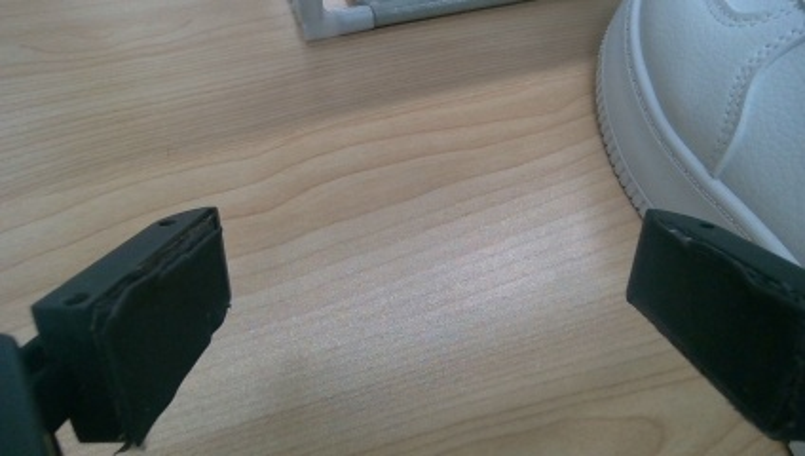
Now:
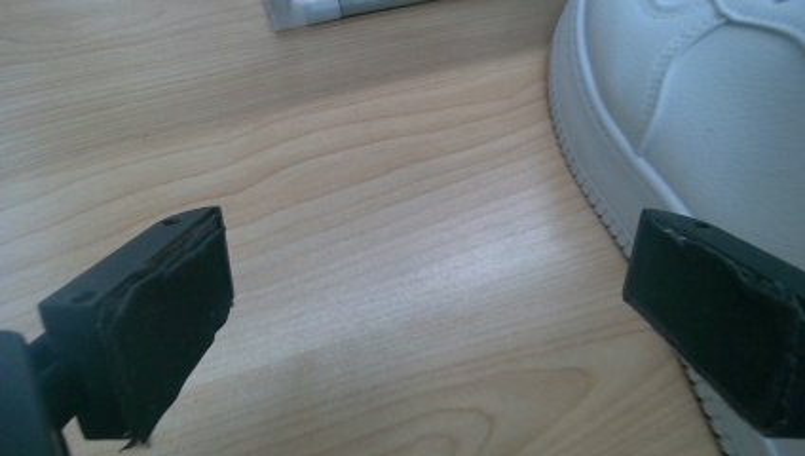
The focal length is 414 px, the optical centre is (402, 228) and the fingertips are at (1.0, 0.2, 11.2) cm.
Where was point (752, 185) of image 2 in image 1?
out of view
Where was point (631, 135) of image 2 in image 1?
[704, 155]
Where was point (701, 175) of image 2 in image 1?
[798, 201]
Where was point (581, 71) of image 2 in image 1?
[639, 84]
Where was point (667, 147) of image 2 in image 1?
[751, 169]
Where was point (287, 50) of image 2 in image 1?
[318, 61]
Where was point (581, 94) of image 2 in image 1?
[640, 108]
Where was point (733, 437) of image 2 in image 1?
out of view
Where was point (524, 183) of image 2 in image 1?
[576, 205]
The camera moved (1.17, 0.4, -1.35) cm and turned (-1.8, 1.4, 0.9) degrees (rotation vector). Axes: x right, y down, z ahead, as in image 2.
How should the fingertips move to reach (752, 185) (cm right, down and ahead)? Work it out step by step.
Same point in image 1: out of view, so can't triangulate
Depth ≈ 11.6 cm
Right of the camera = (x - centre x) * depth / focal length = (752 - 402) * 11.6 / 414 = 9.8 cm
Down from the camera = (y - centre y) * depth / focal length = (185 - 228) * 11.6 / 414 = -1.2 cm
Offset = (right, down, depth) - fingertips = (9.8, -1.2, 11.6) - (1.0, 0.2, 11.2) = (8.8, -1.4, 0.4) cm
Between the fingers? no
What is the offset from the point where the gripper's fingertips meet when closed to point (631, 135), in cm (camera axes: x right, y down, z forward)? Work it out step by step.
Same point in image 1: (704, 155)
Lens distortion: small
Corrected for the turn = (704, 155) rotated by (1.8, -1.4, -0.9) degrees = (689, 138)
Disparity in x = 689 - 631 = 58 px
Pixels from centre = 689 - 402 = 287 px
Depth = (focal length * move right - pixels from centre * move ahead) / disparity = (414 * 1.17 - 287 * (-1.35)) / 58 = (484.38 - (-387.45)) / 58 = 871.83 / 58 = 15.0 cm
Right of the camera = (x - centre x) * depth / focal length = (631 - 402) * 15.0 / 414 = 8.3 cm
Down from the camera = (y - centre y) * depth / focal length = (135 - 228) * 15.0 / 414 = -3.4 cm
Offset = (right, down, depth) - fingertips = (8.3, -3.4, 15.0) - (1.0, 0.2, 11.2) = (7.3, -3.6, 3.8) cm
Between the fingers? no
